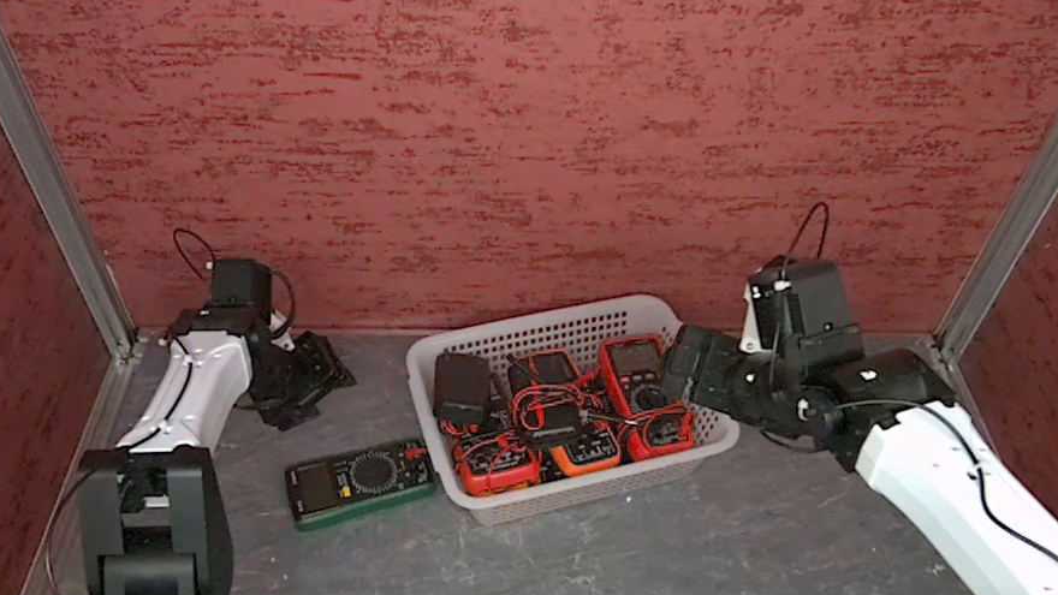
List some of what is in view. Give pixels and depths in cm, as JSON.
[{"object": "small black multimeter", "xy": [547, 393], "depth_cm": 96.9}, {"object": "red clamp meter", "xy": [658, 418], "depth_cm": 101.5}, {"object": "black small device", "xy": [459, 386], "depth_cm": 106.1}, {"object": "red multimeter", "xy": [492, 460], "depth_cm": 98.1}]
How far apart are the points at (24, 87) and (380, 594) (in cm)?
69.2
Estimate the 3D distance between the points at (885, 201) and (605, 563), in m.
0.579
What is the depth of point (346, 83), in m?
0.968
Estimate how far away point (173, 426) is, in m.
0.670
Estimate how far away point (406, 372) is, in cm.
105.4
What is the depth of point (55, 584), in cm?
100.6
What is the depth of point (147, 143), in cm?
103.6
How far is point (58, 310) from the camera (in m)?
1.116
